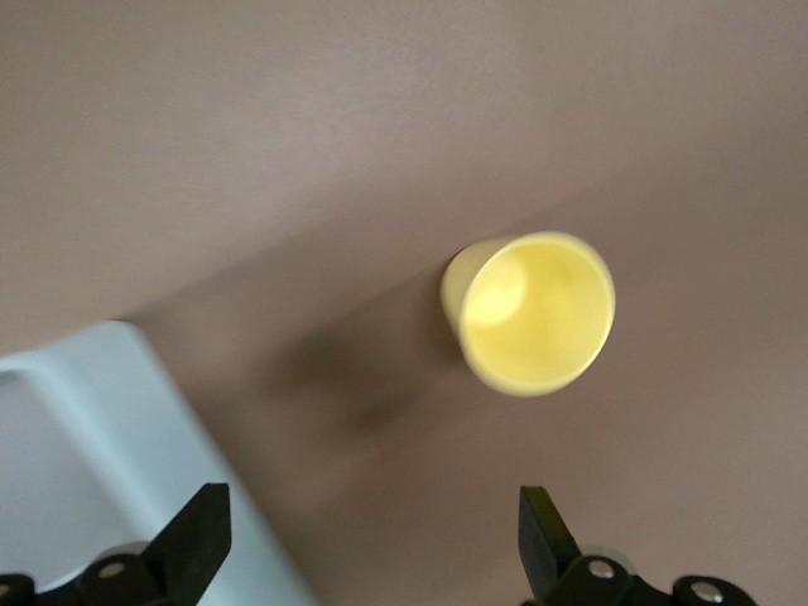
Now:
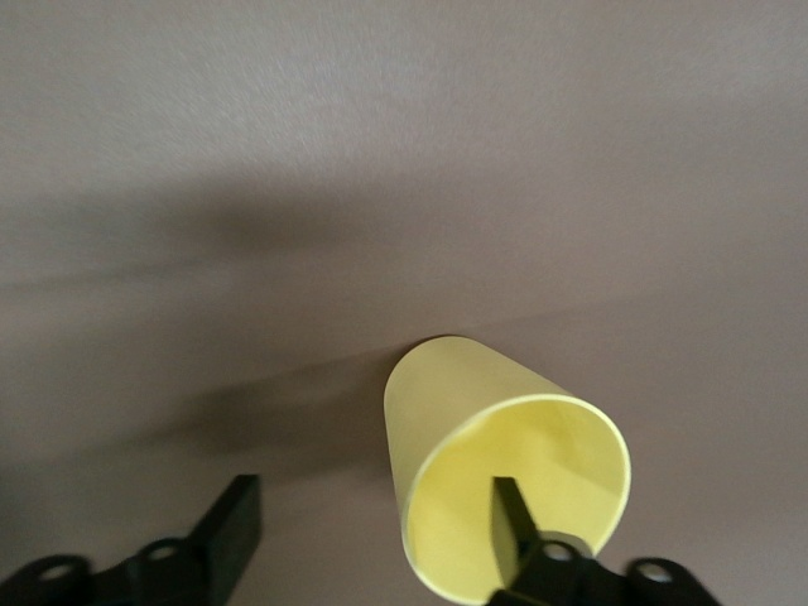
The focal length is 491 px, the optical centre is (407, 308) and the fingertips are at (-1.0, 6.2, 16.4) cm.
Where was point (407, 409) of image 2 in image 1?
[454, 283]
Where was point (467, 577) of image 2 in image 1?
[519, 373]
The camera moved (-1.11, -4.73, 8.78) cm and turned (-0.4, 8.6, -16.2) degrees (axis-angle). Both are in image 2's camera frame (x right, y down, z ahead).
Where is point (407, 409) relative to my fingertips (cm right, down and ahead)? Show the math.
Same point in image 1: (454, 283)
Lens distortion: small
Without the rotation = (454, 283) rotated by (0.4, -8.6, 16.2) degrees = (387, 283)
Shift in y = 283 - 409 = -126 px
Pixels from centre = 283 - 308 = -25 px
Depth = (focal length * move down - pixels from centre * move ahead) / shift = (491 * (-4.73) - (-25) * 8.78) / (-126) = (-2322.43 - (-219.5)) / (-126) = -2102.93 / (-126) = 16.7 cm
Right of the camera = (x - centre x) * depth / focal length = (407 - 407) * 16.7 / 491 = 0.0 cm
Down from the camera = (y - centre y) * depth / focal length = (409 - 308) * 16.7 / 491 = 3.4 cm
From the fingertips = (right, down, depth) - fingertips = (0.0, 3.4, 16.7) - (-1.0, 6.2, 16.4) = (1.0, -2.8, 0.3) cm
Between the fingers? no
